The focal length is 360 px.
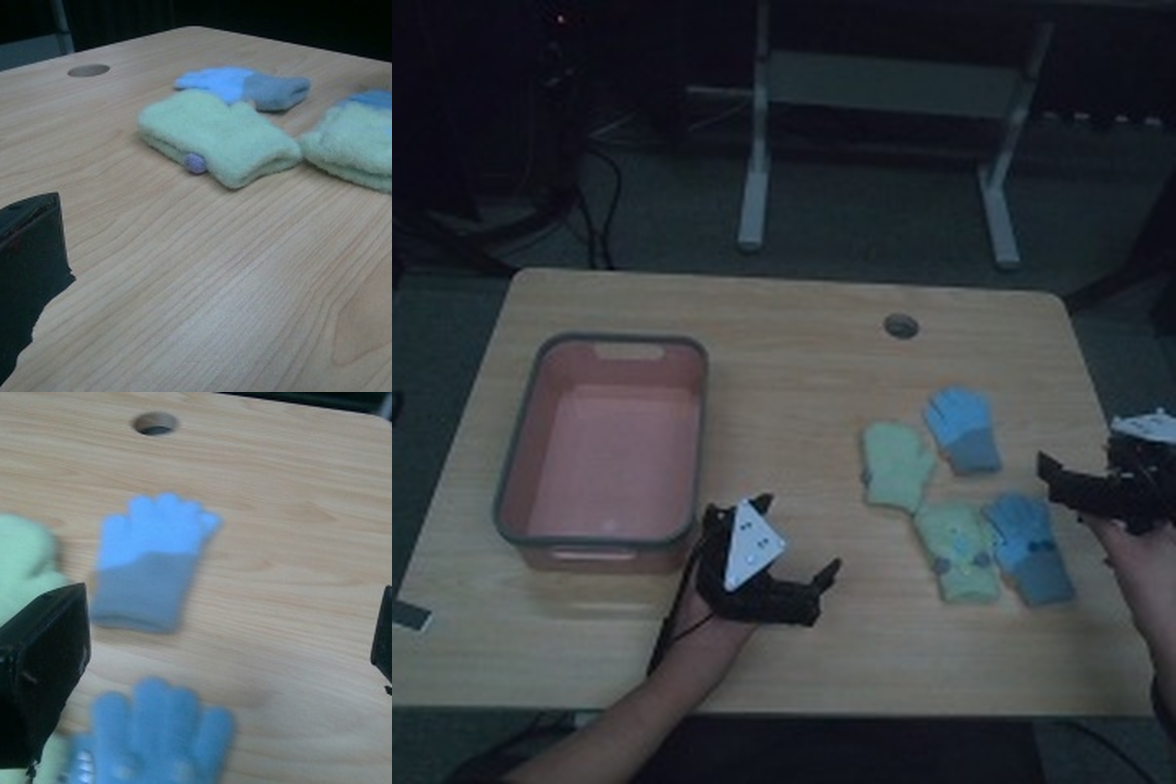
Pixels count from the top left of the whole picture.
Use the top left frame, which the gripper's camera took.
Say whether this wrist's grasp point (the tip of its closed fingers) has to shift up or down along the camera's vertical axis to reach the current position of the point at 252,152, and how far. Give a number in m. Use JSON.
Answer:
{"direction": "up", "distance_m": 0.034}

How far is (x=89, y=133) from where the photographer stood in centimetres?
29.2

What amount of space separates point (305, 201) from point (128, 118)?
17.6cm

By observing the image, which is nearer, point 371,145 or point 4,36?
point 371,145

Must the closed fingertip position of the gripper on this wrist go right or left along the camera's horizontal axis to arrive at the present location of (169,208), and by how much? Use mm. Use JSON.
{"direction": "left", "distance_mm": 28}

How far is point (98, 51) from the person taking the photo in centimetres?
49.8

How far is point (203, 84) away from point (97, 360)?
0.277m

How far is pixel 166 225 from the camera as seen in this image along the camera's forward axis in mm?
195

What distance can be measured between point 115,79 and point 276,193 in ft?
0.862

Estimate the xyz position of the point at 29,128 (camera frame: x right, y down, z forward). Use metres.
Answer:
(-0.141, -0.058, 0.304)

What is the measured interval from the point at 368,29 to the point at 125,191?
51.1 cm

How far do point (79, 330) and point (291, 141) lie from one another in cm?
16.3

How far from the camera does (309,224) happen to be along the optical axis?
191mm

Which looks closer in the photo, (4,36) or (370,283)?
(370,283)

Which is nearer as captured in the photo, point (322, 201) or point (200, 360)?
point (200, 360)

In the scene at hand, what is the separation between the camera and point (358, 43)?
0.557m

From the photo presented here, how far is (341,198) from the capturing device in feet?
0.682

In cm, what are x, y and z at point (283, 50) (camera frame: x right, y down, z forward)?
(11.6, -19.4, 46.6)

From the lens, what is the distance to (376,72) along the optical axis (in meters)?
0.383

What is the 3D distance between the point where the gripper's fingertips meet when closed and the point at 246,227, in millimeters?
79

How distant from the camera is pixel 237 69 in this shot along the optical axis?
0.369 meters

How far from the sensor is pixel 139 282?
164 mm

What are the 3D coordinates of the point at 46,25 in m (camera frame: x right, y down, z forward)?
(-0.677, -0.775, 1.617)

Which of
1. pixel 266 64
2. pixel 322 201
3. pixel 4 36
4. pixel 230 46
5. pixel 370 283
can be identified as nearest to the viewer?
pixel 370 283

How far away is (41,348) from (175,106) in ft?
0.603

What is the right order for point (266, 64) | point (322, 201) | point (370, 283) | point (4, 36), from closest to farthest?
point (370, 283) < point (322, 201) < point (266, 64) < point (4, 36)

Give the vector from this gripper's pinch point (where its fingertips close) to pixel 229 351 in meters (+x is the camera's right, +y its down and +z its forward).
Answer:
(0.001, 0.052, 0.022)
